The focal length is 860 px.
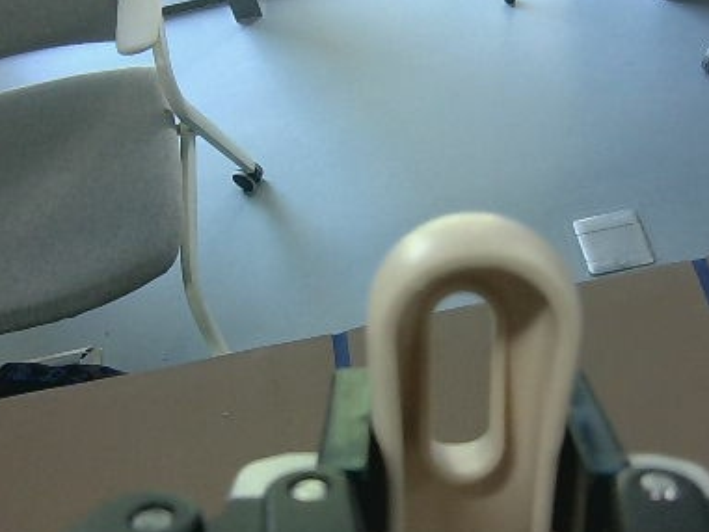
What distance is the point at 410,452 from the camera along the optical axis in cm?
14.4

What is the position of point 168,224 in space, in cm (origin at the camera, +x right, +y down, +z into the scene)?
(-23.0, -5.2, 107.7)

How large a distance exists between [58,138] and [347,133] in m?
0.69

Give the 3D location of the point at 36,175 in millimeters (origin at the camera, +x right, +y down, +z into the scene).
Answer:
(-421, -120, 1155)

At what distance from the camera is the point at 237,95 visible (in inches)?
74.39

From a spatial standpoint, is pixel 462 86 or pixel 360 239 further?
pixel 462 86

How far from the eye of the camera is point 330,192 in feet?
5.47

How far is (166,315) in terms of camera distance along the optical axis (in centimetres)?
154.4

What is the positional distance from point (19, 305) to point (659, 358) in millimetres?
768

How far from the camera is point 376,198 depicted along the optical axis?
1.64 metres

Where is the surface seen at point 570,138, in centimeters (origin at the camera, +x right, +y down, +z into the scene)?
(41.8, -24.7, 164.1)

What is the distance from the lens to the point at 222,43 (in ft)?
6.61

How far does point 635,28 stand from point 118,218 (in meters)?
1.23

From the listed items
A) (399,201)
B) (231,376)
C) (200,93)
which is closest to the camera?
(231,376)

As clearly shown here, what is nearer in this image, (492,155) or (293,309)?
(293,309)

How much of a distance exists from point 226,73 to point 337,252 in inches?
24.00

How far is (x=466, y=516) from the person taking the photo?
0.15m

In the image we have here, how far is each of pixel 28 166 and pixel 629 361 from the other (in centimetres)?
89.9

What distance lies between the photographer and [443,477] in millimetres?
146

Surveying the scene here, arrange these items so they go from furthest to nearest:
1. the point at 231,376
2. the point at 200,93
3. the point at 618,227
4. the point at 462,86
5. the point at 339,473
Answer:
the point at 200,93 → the point at 462,86 → the point at 618,227 → the point at 231,376 → the point at 339,473

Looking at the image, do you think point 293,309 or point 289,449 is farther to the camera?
point 293,309

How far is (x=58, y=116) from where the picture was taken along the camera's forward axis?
121.9cm

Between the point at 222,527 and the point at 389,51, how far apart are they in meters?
1.85
